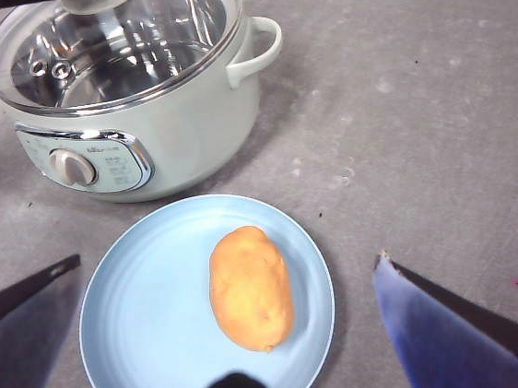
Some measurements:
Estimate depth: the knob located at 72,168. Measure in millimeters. 348 mm
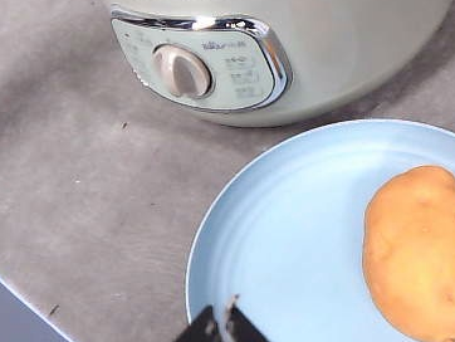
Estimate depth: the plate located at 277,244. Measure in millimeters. 359 mm
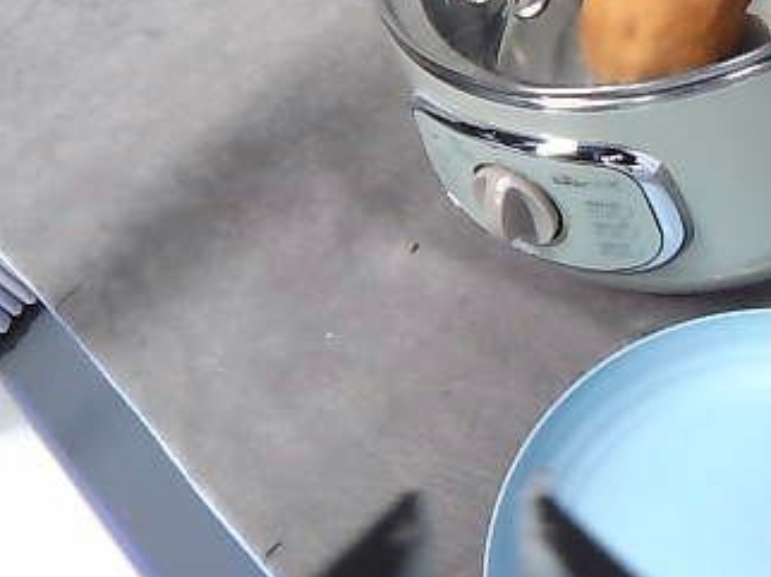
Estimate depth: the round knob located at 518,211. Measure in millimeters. 408 mm
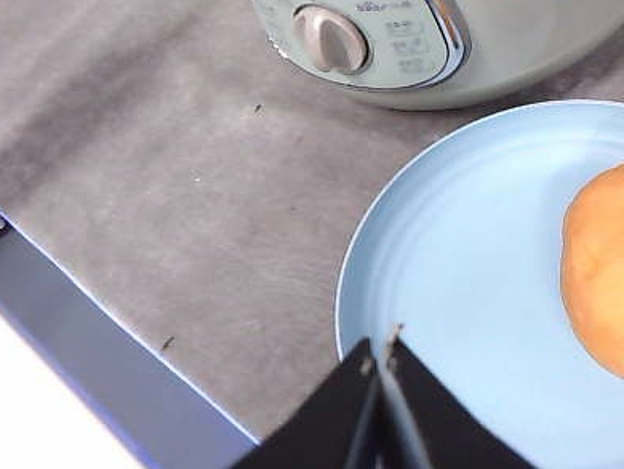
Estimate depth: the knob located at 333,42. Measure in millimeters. 346 mm
